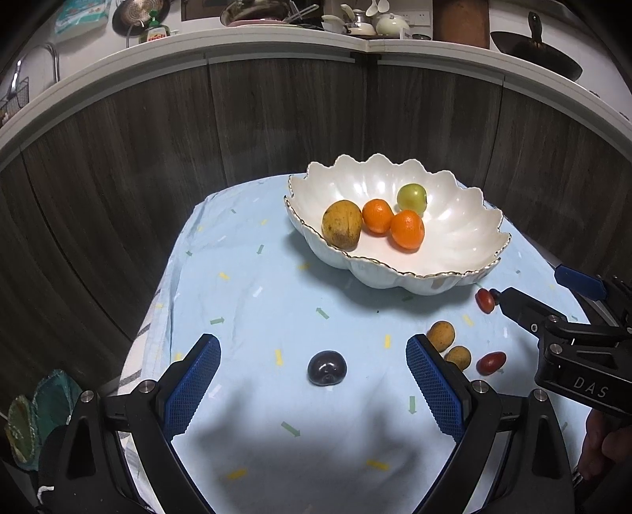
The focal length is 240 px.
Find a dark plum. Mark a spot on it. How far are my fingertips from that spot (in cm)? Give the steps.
Where the fingertips would meet: at (312, 331), depth: about 13.1 cm
Dark plum: at (327, 368), depth: about 16.7 cm
Ahead = object depth - fingertip depth = 16.7 - 13.1 = 3.6 cm
Right of the fingertips: about 1.0 cm
Down from the fingertips: about 3.8 cm
Distance = sqrt(ahead^2 + right^2 + down^2) = sqrt(3.6^2 + 1.0^2 + 3.8^2) = 5.3 cm
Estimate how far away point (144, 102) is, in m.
0.270
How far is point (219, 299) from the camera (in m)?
0.239
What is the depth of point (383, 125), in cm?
58.3
